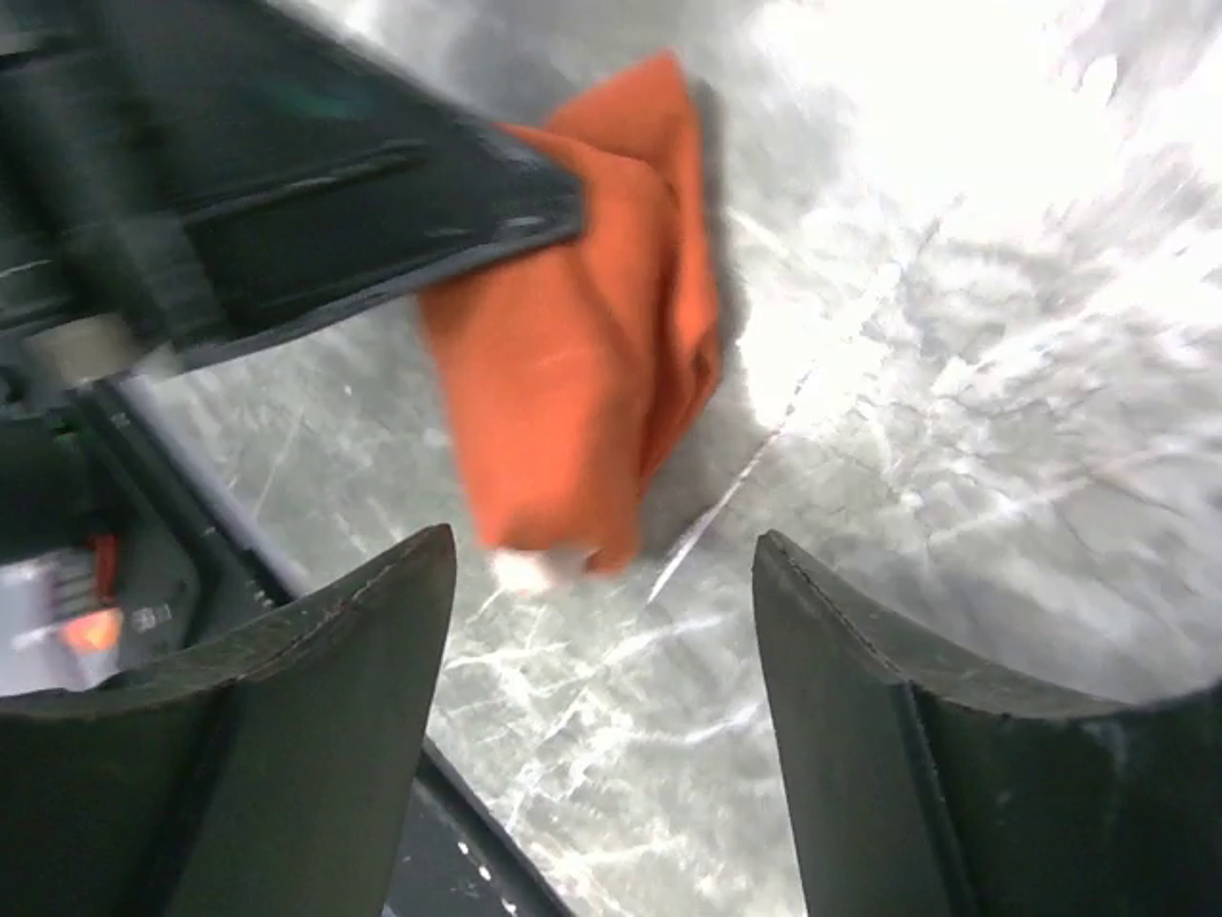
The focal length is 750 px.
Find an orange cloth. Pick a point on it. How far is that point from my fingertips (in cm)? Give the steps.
Where the fingertips would meet: at (599, 548), depth ≈ 14.9 cm
Orange cloth: at (575, 352), depth ≈ 15.7 cm
Forward = object depth - fingertip depth = 15.7 - 14.9 = 0.8 cm
Right of the fingertips ≈ -0.5 cm
Down from the fingertips ≈ -4.0 cm
Straight-line distance = √(forward² + right² + down²) = √(0.8² + (-0.5)² + (-4.0)²) = 4.1 cm
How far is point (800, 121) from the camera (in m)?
0.161
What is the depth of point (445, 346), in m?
0.166
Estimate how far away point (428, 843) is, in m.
0.266
